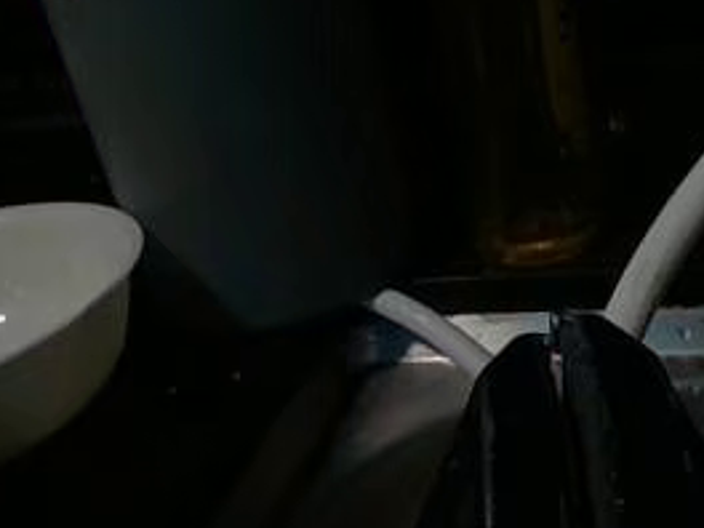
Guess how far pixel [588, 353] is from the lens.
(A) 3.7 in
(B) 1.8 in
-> A
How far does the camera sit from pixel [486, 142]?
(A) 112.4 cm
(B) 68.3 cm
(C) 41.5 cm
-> C
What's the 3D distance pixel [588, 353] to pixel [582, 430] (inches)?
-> 0.4 in
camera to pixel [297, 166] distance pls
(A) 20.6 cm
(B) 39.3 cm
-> B
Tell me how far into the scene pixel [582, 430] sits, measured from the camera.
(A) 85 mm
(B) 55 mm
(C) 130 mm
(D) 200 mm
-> A
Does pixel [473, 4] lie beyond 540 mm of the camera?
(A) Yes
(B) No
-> B
